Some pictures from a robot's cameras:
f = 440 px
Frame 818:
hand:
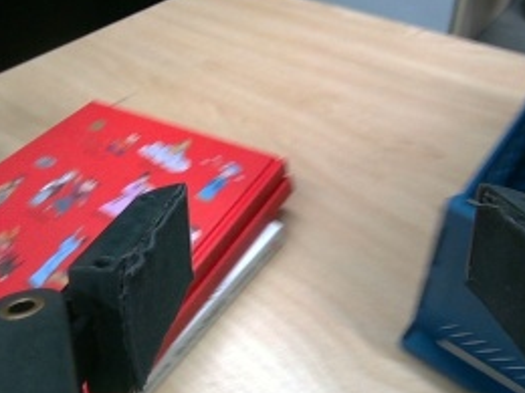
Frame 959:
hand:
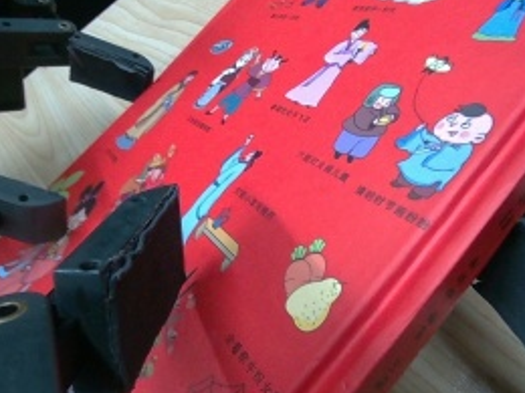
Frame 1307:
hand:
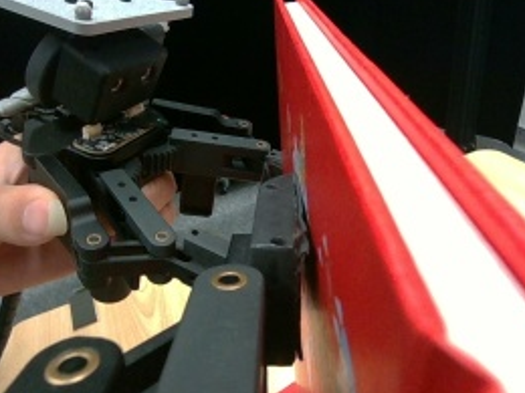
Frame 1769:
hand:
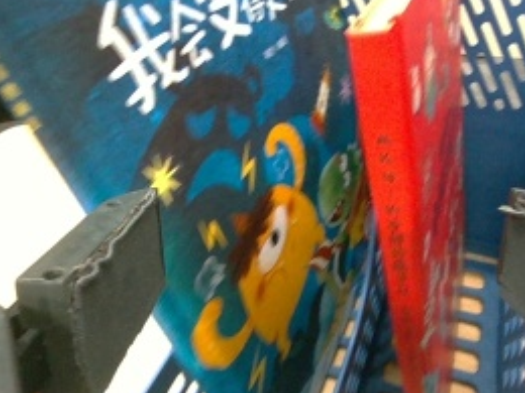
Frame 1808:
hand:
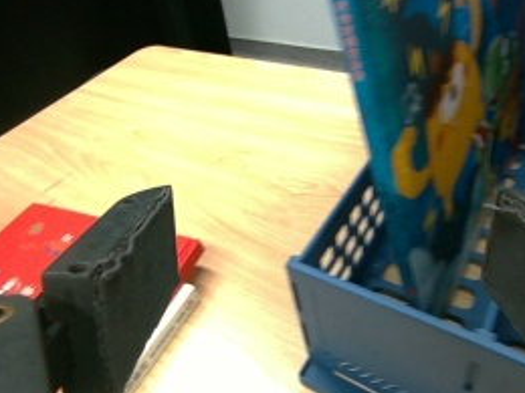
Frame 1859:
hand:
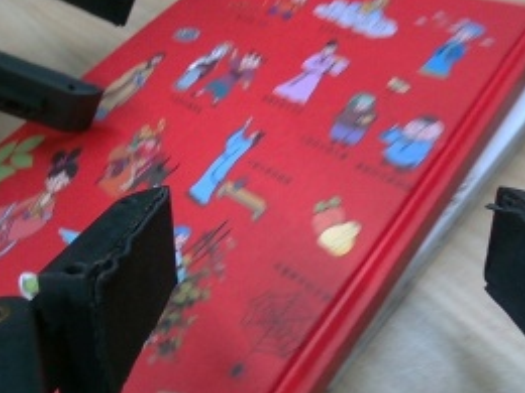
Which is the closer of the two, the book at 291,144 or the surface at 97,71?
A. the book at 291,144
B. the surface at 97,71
A
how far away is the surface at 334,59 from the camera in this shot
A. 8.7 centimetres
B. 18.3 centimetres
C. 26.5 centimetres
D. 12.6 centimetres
B
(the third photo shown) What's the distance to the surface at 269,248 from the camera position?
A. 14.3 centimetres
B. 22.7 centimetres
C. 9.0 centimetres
C
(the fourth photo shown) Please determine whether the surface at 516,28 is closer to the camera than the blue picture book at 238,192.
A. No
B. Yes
A
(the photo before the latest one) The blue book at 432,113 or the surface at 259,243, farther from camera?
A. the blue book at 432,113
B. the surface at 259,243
B
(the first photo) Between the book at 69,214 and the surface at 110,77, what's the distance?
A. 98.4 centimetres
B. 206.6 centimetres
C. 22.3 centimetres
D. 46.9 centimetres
C
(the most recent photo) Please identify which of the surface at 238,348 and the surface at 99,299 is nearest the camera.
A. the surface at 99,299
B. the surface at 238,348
A
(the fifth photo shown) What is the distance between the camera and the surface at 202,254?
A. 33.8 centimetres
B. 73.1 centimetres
A
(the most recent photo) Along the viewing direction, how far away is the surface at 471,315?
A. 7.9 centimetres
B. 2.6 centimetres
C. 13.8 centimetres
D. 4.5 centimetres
C
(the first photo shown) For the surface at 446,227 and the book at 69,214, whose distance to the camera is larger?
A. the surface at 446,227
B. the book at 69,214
B
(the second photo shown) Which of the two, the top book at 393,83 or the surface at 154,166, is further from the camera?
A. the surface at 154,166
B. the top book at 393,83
A
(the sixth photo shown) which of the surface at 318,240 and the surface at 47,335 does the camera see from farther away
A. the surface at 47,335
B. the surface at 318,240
B
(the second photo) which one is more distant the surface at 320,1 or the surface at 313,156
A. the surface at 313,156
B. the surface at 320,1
B
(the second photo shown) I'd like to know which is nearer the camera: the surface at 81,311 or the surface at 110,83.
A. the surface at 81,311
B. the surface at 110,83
A
